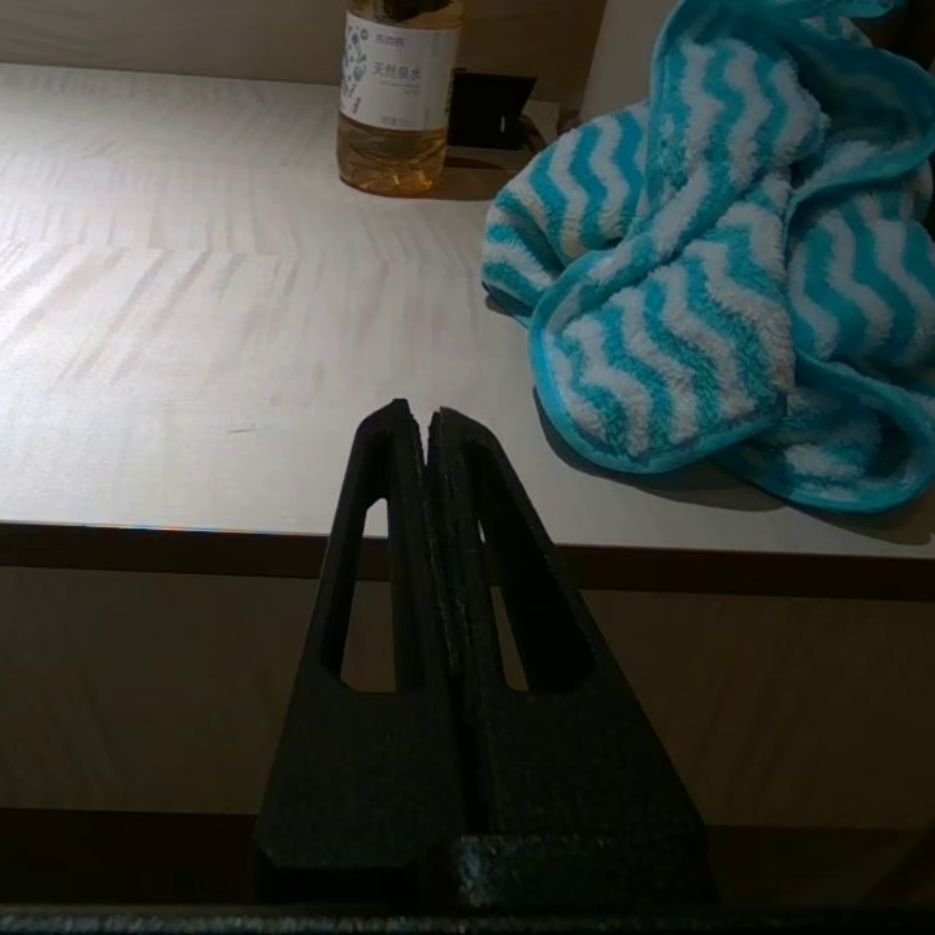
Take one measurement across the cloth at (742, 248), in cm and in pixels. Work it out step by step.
Real span ≈ 19.2 cm
Endpoints: (653, 56), (863, 511)
Span in the image = sqrt((863 - 653)^2 + (511 - 56)^2) = 501 px
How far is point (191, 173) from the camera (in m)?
0.509
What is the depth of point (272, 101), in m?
0.638
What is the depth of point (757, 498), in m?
0.305
